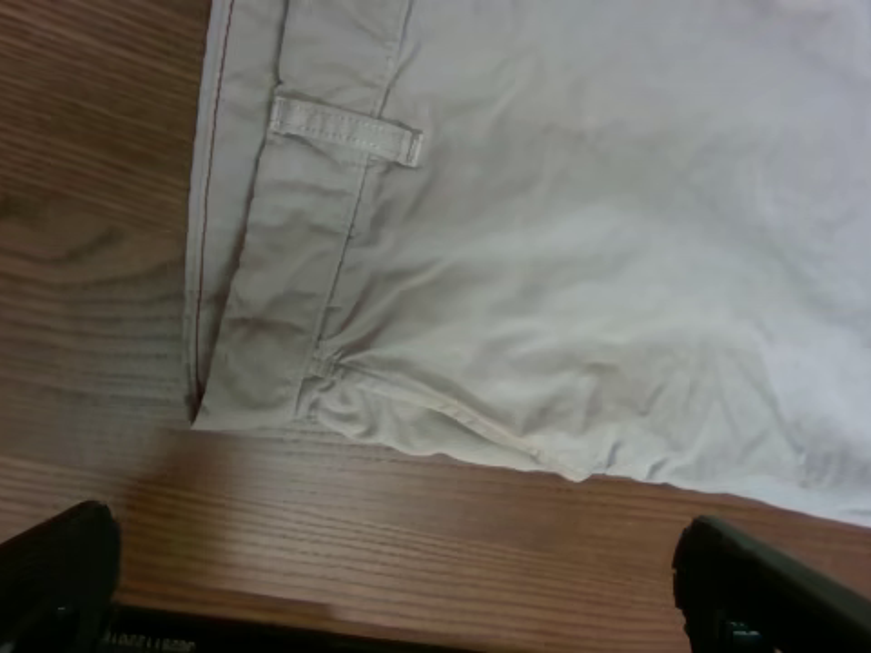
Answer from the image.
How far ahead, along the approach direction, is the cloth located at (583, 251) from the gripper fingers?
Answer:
about 6.5 in
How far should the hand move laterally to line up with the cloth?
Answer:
3.0 in to the right
